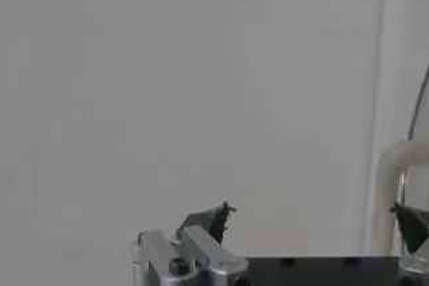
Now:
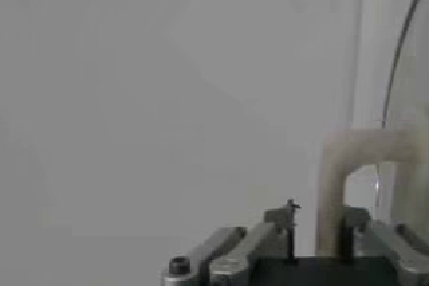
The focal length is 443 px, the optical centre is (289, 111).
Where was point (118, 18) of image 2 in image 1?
[171, 45]
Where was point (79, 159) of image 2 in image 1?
[137, 166]
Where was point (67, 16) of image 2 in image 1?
[128, 44]
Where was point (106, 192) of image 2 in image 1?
[159, 196]
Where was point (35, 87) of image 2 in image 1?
[101, 105]
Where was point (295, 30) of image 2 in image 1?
[322, 53]
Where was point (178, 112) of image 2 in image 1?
[221, 125]
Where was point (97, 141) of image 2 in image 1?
[152, 151]
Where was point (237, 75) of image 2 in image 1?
[272, 93]
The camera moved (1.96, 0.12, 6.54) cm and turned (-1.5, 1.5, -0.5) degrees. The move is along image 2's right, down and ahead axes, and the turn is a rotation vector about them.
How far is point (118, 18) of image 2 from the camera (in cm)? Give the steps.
In image 1: (171, 45)
Lens distortion: small
Without the rotation = (171, 45) rotated by (1.5, -1.5, 0.5) degrees = (159, 31)
Parallax in x = 159 - 118 = 41 px
Pixels from centre = 159 - 289 = -130 px
Depth = (focal length * move right - pixels from centre * move ahead) / parallax = (443 * 1.96 - (-130) * 6.54) / 41 = (868.28 - (-850.2)) / 41 = 1718.48 / 41 = 41.9 cm
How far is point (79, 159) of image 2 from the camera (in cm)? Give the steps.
In image 1: (137, 166)
Lens distortion: small
Without the rotation = (137, 166) rotated by (1.5, -1.5, 0.5) degrees = (124, 153)
Parallax in x = 124 - 79 = 45 px
Pixels from centre = 124 - 289 = -165 px
Depth = (focal length * move right - pixels from centre * move ahead) / parallax = (443 * 1.96 - (-165) * 6.54) / 45 = (868.28 - (-1079.1)) / 45 = 1947.38 / 45 = 43.3 cm
